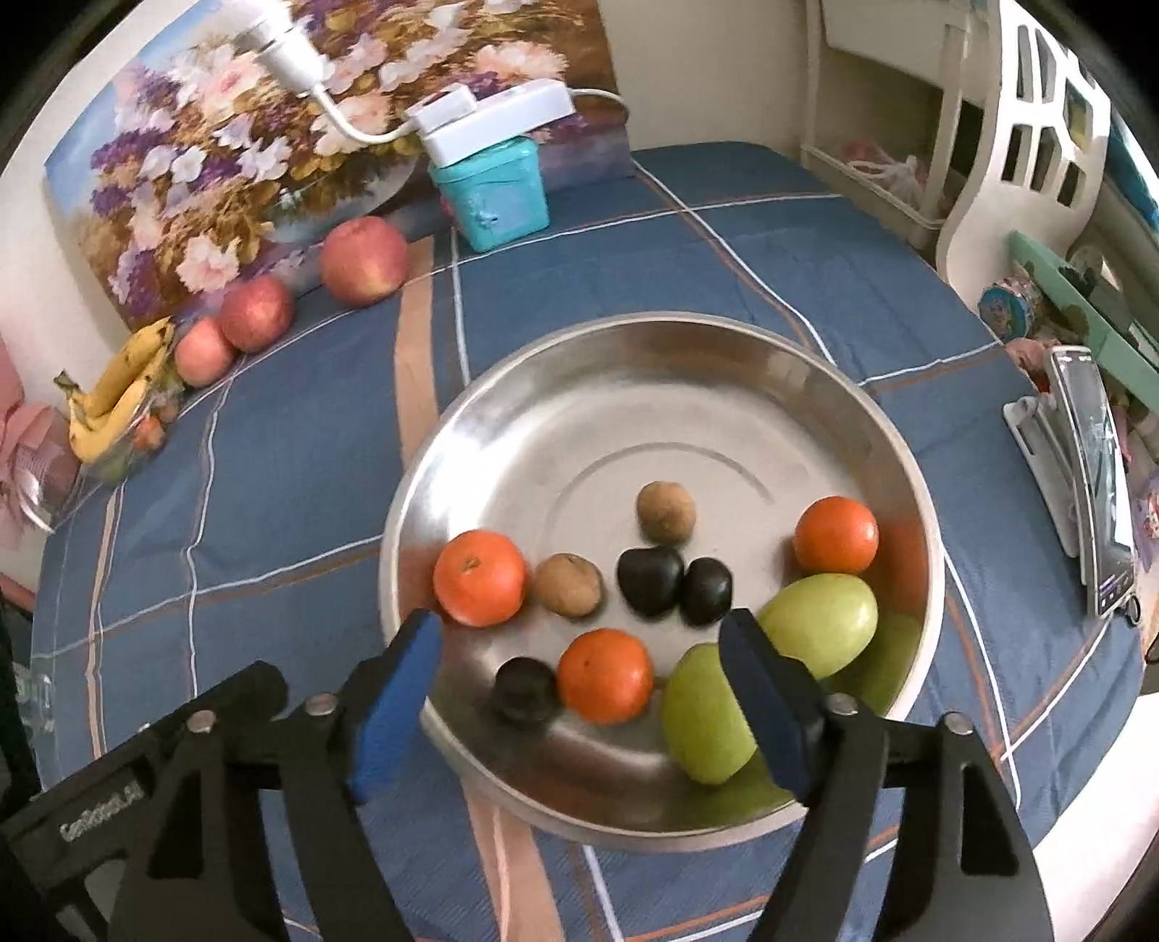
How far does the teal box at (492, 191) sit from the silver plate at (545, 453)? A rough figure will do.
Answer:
0.23 m
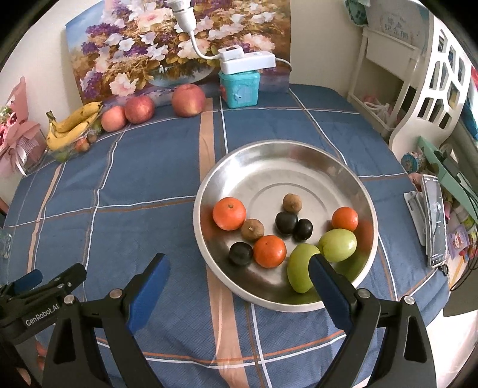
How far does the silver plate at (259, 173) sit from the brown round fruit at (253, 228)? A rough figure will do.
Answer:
0.10 m
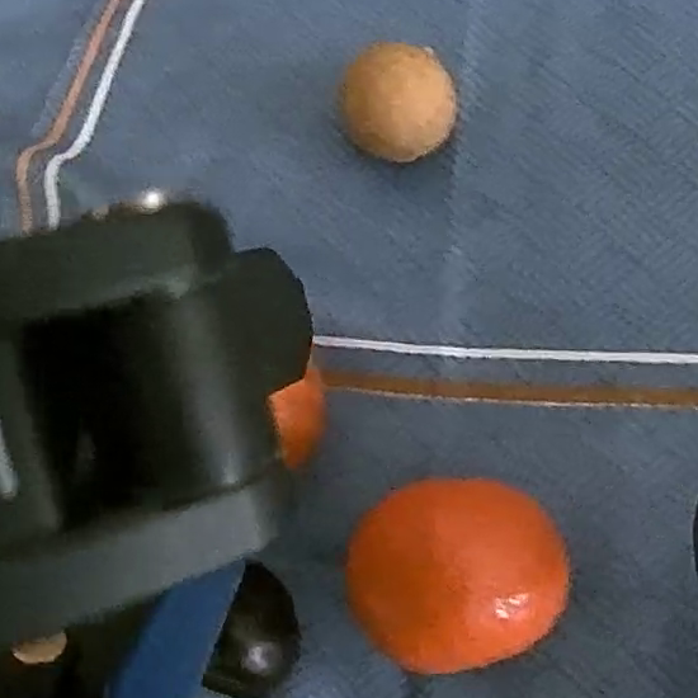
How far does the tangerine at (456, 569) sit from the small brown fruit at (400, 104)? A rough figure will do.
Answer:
0.09 m
